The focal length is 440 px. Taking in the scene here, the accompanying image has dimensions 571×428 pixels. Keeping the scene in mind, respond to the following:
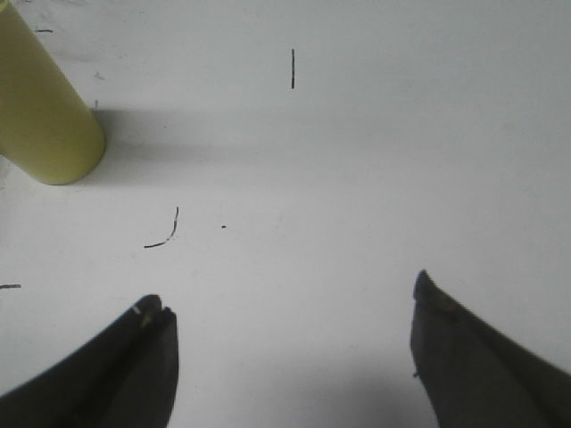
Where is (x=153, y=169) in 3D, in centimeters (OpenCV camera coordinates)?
(-9.8, -2.6, 33.3)

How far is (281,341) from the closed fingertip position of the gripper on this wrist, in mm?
186

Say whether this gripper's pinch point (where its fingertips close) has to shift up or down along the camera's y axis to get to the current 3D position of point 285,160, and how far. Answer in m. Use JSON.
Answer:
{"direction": "up", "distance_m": 0.065}

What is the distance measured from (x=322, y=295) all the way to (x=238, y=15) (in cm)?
25.0

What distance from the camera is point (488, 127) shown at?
0.352 metres

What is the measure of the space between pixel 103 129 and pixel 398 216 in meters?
0.235

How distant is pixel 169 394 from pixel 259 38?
32.6 centimetres

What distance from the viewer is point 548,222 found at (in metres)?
0.325

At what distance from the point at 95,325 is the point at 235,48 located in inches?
9.49

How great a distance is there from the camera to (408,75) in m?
0.368

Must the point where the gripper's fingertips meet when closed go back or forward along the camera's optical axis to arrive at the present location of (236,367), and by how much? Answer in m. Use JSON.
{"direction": "forward", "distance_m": 0.170}

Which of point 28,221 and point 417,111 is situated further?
point 417,111

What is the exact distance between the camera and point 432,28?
1.264 ft

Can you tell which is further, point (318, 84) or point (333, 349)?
point (318, 84)

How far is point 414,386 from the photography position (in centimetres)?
28.5

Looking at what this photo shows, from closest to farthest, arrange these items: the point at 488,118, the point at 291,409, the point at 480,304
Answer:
the point at 291,409
the point at 480,304
the point at 488,118

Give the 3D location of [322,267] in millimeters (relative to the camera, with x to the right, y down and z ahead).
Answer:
(28, 45, 310)

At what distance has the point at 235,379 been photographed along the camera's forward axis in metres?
0.284

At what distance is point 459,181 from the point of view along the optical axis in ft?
1.099

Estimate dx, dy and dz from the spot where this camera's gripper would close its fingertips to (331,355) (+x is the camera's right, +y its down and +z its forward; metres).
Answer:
(0.029, 0.068, 0.174)

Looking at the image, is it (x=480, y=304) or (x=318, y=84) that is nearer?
(x=480, y=304)

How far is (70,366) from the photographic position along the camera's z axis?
7.9cm

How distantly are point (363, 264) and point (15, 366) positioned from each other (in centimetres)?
23.8

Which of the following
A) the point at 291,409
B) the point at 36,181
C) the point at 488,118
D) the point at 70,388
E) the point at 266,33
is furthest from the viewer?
the point at 266,33

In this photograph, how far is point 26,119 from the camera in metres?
0.250

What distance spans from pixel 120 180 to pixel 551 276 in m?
0.318

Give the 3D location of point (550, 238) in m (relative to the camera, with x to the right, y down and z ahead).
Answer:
(0.194, 0.025, 0.321)
